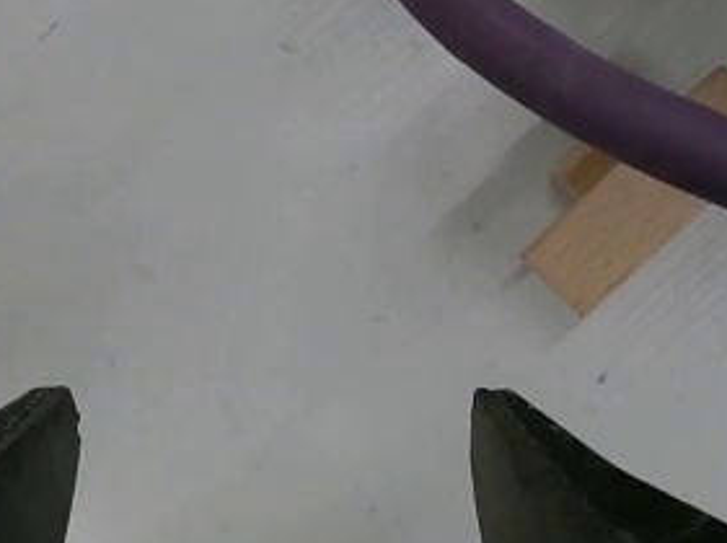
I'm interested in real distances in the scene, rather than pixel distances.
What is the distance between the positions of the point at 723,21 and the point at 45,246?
0.231 m

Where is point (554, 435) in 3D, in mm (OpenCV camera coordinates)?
(22, 19, 118)

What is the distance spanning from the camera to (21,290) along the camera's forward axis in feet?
1.126

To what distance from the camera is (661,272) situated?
324 mm

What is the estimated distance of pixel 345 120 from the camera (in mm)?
330

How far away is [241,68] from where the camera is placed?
0.332m

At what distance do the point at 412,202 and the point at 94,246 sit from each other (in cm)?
10.8

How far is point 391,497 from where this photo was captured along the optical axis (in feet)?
1.102

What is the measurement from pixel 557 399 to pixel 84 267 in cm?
16.4

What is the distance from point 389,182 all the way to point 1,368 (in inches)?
5.87

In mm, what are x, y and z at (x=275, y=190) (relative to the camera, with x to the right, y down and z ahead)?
(-29, -27, 333)

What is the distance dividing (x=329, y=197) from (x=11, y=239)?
11.1 cm

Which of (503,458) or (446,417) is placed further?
(446,417)

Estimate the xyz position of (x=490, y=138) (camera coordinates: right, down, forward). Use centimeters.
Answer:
(4.0, -4.2, 32.6)

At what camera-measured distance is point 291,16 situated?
1.081ft

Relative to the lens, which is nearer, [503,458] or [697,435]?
[503,458]

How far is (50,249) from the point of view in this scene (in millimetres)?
341

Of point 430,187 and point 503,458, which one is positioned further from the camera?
point 430,187

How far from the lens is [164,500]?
13.50 inches

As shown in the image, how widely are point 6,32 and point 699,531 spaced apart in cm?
30.8

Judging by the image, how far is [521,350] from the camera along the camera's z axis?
1.080 ft
